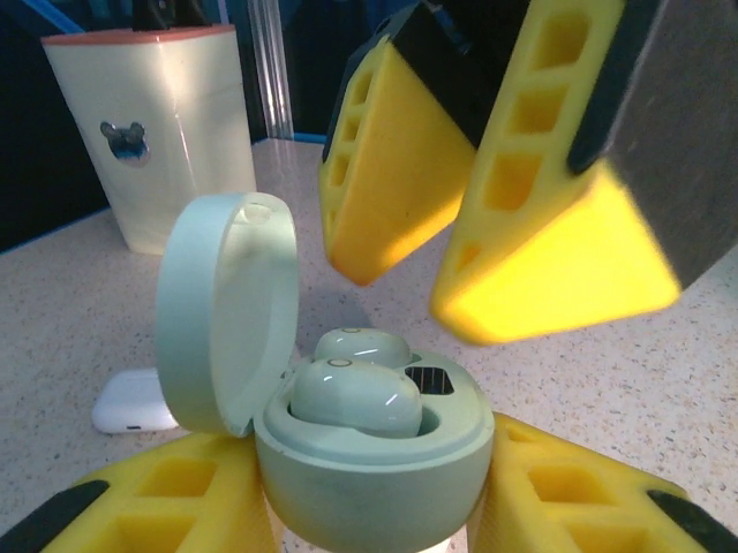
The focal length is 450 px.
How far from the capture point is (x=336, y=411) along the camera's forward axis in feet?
0.214

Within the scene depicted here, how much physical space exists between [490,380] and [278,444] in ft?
0.846

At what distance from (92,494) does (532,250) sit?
0.225 ft

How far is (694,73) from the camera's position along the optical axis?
6.1cm

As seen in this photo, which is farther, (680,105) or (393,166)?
(393,166)

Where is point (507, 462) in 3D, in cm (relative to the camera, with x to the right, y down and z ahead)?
(2.1, 2.8, 6.6)

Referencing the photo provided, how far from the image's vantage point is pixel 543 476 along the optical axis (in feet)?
0.219

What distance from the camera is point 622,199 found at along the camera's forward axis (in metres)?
0.061

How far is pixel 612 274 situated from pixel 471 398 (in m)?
0.030

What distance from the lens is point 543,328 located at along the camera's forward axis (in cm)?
8.0

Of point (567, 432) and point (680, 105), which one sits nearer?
point (680, 105)

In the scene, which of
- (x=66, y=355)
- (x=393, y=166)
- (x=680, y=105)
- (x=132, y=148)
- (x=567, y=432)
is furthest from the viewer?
(x=132, y=148)

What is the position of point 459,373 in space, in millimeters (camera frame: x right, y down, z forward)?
(18, 19, 87)

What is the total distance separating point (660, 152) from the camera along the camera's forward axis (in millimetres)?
62

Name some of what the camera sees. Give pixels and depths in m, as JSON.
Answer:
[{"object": "table", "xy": [634, 380], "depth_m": 0.293}, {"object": "white case", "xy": [133, 403], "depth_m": 0.268}, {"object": "holder", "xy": [144, 127], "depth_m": 0.380}]

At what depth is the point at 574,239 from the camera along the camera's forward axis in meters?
0.064

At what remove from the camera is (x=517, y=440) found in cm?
7.6

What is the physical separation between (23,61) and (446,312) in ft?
2.059
